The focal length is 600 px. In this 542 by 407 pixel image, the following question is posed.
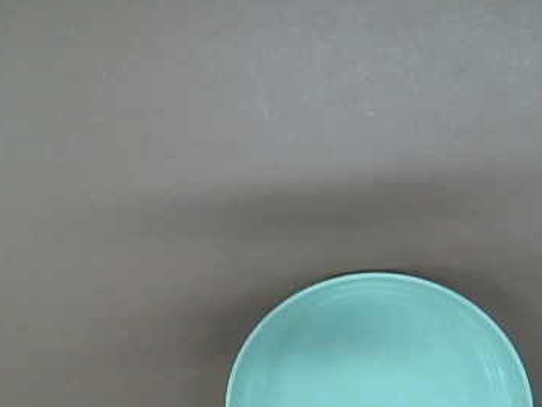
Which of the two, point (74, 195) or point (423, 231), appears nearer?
point (423, 231)

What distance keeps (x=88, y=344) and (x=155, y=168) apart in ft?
0.450

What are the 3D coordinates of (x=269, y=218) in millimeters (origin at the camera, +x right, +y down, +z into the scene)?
(-1, 10, 395)

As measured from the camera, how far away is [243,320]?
406 mm

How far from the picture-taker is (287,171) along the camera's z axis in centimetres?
39.0

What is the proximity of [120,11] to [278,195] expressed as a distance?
15.7 centimetres

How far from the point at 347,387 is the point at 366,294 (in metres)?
0.068

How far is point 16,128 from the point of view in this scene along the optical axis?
412 millimetres

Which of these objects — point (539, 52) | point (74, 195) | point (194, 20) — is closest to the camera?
point (539, 52)

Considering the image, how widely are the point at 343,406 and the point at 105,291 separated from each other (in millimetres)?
183

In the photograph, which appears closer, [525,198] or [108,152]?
[525,198]

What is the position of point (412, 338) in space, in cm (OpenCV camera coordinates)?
(9.3, 8.9, 38.7)

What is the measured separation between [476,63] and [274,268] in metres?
0.183

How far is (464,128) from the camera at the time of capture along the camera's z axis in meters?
0.371

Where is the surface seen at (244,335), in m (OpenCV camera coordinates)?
(-0.018, 0.091, 0.408)

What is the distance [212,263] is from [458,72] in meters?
0.201

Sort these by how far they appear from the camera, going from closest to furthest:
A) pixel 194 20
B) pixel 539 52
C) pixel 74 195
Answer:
pixel 539 52
pixel 194 20
pixel 74 195

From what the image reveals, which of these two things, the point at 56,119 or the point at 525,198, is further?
the point at 56,119

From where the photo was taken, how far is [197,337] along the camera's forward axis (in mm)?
413

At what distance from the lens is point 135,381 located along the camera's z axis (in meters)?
0.423

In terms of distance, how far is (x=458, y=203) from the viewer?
0.377 meters

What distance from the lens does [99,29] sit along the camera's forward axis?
15.57 inches

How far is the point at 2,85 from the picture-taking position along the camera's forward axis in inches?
16.12
